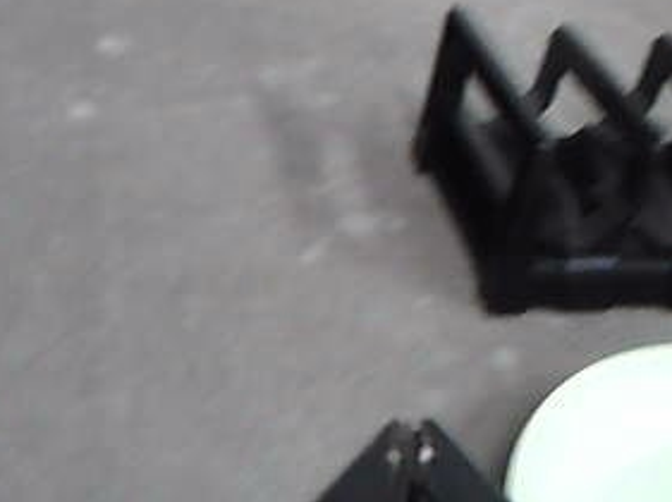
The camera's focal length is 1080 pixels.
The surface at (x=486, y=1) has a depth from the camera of 703 mm.
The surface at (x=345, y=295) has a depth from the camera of 415 mm.
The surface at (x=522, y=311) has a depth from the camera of 424 mm.
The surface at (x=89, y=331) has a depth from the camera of 374 mm.
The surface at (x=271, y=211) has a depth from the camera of 454 mm.
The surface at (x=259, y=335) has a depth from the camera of 386 mm.
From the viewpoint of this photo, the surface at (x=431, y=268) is 439 mm away.
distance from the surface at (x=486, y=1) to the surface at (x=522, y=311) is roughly 337 mm
